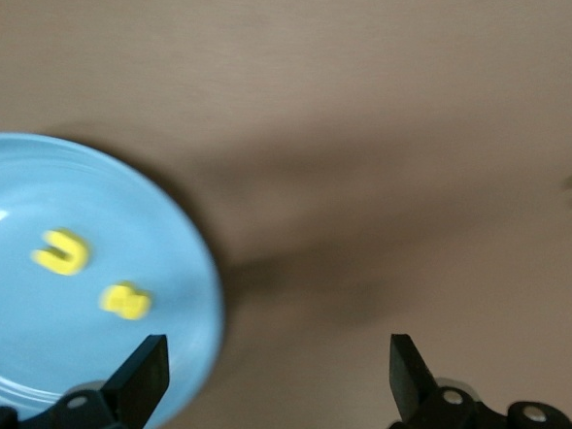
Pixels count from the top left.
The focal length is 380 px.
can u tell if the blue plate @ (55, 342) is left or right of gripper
left
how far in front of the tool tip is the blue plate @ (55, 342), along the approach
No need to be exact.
around 3 in
